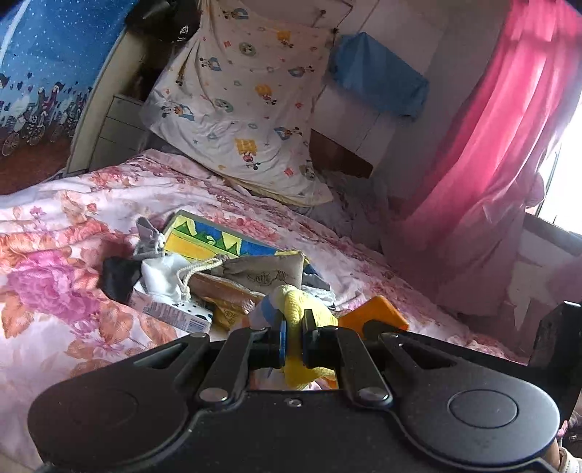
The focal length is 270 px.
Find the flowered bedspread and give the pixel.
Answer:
(54, 290)

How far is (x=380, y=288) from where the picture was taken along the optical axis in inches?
39.34

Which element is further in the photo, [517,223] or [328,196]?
[328,196]

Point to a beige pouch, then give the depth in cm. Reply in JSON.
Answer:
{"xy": [266, 271], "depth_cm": 40.5}

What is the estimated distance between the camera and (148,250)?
0.34m

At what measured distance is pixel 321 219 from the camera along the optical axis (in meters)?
1.42

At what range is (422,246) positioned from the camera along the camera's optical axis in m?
1.36

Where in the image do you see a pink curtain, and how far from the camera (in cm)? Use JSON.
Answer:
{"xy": [483, 152], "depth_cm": 114.3}

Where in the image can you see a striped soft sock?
[303, 308]

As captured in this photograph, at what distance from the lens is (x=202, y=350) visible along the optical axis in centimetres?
8.3

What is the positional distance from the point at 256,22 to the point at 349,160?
131.9cm

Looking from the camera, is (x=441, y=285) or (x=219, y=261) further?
(x=441, y=285)

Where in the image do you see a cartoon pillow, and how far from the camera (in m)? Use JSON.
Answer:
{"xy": [243, 106], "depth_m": 1.436}

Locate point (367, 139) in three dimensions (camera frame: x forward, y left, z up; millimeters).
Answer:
(2097, -613, 940)

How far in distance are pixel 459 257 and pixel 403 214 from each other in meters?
0.47

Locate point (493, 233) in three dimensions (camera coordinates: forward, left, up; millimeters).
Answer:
(1020, -921, 83)

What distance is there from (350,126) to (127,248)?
2049mm

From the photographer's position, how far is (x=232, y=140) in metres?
1.25

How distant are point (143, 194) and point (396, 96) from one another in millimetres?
2095

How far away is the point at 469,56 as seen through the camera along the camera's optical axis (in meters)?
1.48

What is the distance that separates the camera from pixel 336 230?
1.45 metres

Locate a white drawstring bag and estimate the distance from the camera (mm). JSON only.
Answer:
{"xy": [164, 274], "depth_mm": 348}

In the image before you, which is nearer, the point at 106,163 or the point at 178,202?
the point at 178,202
